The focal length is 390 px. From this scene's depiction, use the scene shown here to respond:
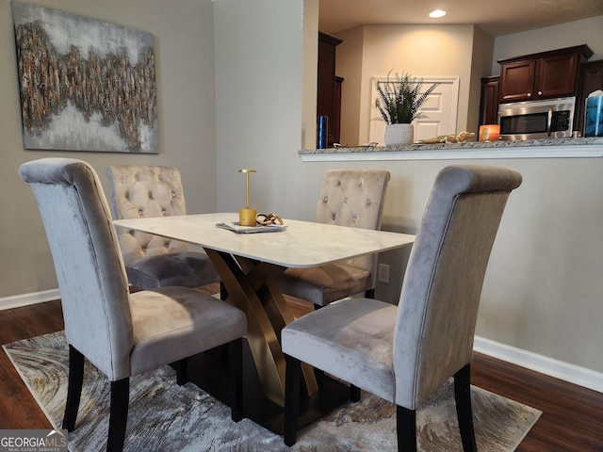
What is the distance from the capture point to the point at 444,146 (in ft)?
6.84

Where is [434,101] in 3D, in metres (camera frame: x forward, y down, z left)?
(4.89, -1.56, -1.66)

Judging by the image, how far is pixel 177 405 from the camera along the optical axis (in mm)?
1590

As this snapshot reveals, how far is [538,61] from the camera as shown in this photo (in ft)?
15.0

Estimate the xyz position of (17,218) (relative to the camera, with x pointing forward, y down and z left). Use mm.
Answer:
(2656, -48, 1927)

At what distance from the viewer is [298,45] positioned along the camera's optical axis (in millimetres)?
2877

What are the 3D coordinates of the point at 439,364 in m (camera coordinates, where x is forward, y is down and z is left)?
(1.06, 0.38, -0.38)

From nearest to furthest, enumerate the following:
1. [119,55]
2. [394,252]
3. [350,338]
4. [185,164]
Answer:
[350,338], [394,252], [119,55], [185,164]

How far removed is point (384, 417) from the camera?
1.53 m

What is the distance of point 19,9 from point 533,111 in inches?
198

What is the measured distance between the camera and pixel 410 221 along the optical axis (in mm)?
2328

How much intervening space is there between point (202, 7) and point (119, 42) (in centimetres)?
92

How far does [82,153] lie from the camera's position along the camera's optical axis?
2.90 meters

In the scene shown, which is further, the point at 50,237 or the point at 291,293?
the point at 291,293

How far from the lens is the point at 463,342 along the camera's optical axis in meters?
1.17

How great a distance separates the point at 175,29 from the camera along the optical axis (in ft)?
11.0

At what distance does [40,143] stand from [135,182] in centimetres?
97

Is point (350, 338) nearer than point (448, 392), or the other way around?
point (350, 338)

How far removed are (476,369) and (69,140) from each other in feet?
9.75

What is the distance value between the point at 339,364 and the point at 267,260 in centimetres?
36

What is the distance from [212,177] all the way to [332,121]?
1.46 meters

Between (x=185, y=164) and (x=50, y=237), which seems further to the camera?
(x=185, y=164)

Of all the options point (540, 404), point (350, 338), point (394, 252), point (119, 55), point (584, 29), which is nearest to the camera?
point (350, 338)
